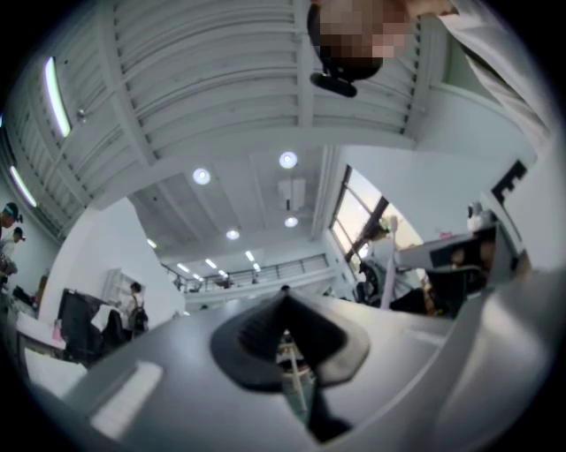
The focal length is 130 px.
what depth is the spot at pixel (366,150) at
In meters, please. No need to be exact.
2.6m
Is the spot at pixel (345,134) set back farther from the camera than the spot at pixel (329,256)?
no
In the actual world, the spot at pixel (329,256) is how far from the spot at pixel (238,227) in meters? No need to be exact.
5.1m
Please give distance of the spot at pixel (298,105) from the spot at pixel (392,187). In meters, please. No need to be exact.
2.4m
In this picture, how far from the camera is the spot at pixel (238,227) in meters? No need to be exact.
7.2m
Estimate the real-world distance between the spot at pixel (237,244) and the spot at pixel (345,134). In meters, please. No need to be exact.
7.1m
What's the depth to the spot at pixel (298,105) in meters? No need to be exact.
1.1m
